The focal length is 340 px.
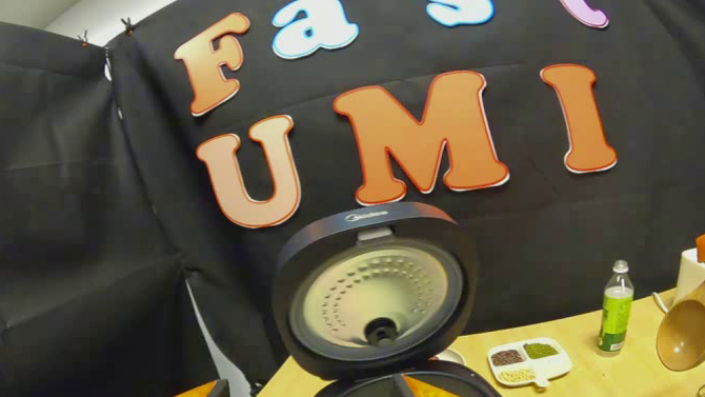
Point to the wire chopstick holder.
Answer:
[704, 396]

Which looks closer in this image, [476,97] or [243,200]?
[476,97]

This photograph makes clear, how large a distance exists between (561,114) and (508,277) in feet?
1.487

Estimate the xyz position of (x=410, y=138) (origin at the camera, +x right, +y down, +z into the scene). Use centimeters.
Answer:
(13.7, -15.8, 76.2)

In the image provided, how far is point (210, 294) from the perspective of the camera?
103.5cm

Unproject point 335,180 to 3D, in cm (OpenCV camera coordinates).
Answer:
(-4.2, -5.0, 82.6)

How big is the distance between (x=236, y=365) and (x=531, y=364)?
1.032m

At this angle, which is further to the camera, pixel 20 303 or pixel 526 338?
pixel 526 338

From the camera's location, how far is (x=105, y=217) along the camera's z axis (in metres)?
0.766

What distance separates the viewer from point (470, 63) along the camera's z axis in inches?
28.18

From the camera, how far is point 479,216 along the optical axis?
73.4 centimetres

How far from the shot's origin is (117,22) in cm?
96.4

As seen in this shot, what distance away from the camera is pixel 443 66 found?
733mm

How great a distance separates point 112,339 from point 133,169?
0.636 m

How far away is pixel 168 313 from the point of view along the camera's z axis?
0.892 metres

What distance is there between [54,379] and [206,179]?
0.788 meters

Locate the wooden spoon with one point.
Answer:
(688, 333)

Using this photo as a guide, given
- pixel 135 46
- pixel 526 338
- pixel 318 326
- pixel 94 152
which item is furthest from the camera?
pixel 135 46

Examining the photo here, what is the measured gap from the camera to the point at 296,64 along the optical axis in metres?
0.825
